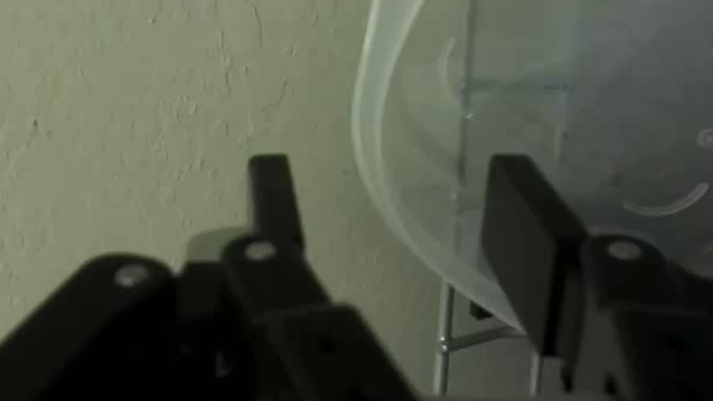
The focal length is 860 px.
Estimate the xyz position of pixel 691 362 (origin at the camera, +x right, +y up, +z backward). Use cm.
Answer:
(3.6, -1.7, -10.1)

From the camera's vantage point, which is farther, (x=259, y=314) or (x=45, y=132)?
(x=45, y=132)

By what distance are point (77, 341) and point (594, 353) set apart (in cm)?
6.6

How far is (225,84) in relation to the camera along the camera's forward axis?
0.370 meters

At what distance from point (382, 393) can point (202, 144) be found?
0.288 meters

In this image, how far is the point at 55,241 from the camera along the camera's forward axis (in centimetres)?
33.4

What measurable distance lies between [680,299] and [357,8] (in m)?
0.305

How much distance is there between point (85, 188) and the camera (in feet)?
1.106

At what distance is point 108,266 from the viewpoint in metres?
0.117

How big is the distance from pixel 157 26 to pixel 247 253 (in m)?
0.240

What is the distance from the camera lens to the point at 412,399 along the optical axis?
0.302 feet

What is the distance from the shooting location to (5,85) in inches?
12.08

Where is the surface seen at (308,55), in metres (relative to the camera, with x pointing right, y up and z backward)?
(-0.022, 0.067, -0.396)

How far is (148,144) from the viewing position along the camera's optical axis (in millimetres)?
351

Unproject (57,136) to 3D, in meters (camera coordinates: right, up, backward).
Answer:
(-0.117, 0.024, -0.324)

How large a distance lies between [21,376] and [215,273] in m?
0.038

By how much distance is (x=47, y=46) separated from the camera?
0.315 meters

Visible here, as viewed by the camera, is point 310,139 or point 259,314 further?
point 310,139

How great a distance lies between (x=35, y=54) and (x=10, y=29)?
14 millimetres

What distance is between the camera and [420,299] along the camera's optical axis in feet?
1.528

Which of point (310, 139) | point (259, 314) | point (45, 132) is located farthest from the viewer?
point (310, 139)

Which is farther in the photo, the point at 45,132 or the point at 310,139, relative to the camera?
the point at 310,139

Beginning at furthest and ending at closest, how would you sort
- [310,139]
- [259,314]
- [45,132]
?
[310,139] → [45,132] → [259,314]
